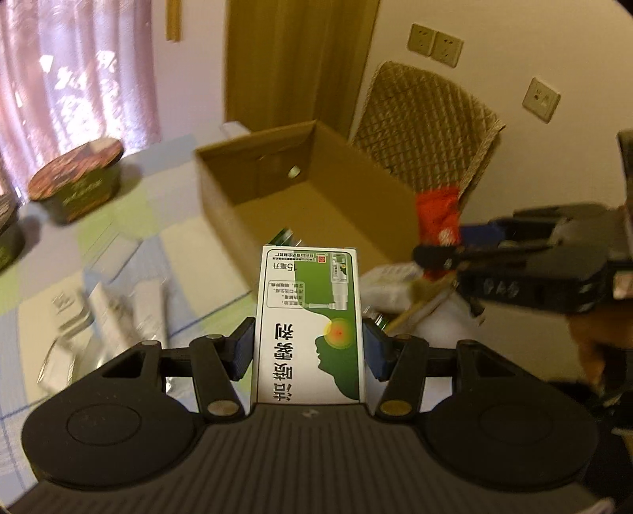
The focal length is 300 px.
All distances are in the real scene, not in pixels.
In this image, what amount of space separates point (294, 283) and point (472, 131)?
69.8cm

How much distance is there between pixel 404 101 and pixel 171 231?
0.703 meters

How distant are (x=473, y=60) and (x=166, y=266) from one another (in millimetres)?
840

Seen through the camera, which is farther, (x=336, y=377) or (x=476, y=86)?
(x=476, y=86)

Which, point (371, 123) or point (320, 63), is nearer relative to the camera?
point (320, 63)

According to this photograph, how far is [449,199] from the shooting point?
0.685 ft

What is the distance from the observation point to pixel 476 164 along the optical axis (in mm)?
638

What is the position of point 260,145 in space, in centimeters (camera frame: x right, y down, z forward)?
(-7.6, -16.2, 42.1)

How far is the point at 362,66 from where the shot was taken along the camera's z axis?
82.7 centimetres

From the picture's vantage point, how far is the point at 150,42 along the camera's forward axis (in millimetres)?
928

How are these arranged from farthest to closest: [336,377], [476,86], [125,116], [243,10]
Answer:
[125,116]
[476,86]
[243,10]
[336,377]

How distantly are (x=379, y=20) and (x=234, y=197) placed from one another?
759 mm

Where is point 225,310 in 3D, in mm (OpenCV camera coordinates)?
(-108, 74, 362)

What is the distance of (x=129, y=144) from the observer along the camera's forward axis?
124.2cm

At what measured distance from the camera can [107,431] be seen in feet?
0.140

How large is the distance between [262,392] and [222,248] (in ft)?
1.081

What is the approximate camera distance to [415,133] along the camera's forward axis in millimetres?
755

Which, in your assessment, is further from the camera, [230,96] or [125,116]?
[125,116]

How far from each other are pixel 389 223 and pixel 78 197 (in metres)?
0.515

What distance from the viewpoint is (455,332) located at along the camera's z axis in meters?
0.378

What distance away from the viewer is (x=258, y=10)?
496 mm

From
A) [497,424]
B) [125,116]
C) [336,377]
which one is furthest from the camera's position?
[125,116]

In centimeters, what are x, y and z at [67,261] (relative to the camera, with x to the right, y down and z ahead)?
(-39.2, 1.4, 35.8)
